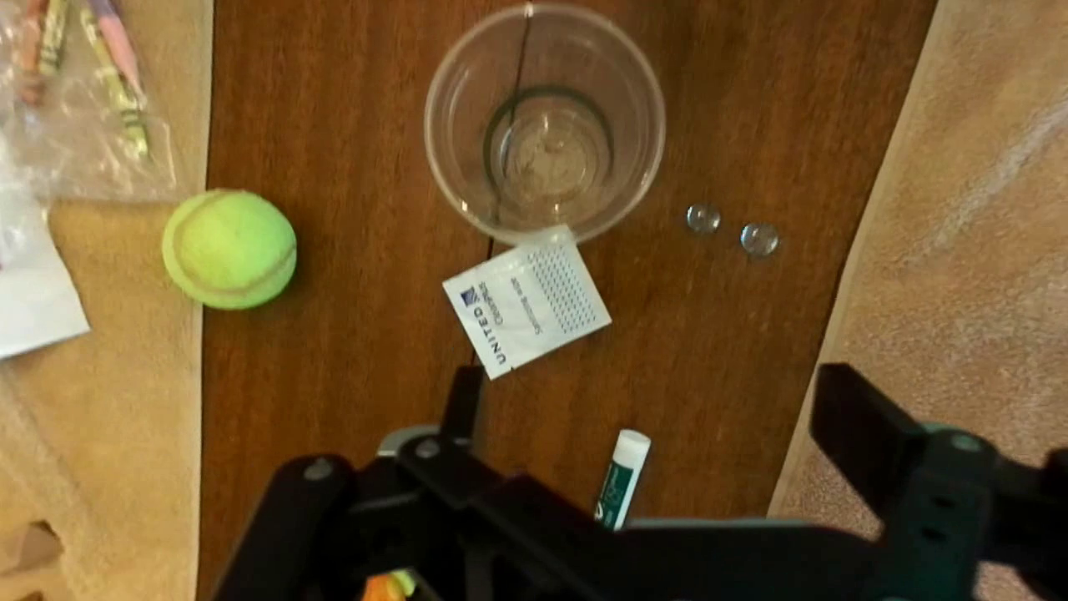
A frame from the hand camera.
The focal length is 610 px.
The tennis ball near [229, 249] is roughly 7.0 cm across.
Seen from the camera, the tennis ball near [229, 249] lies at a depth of 31.5 cm.
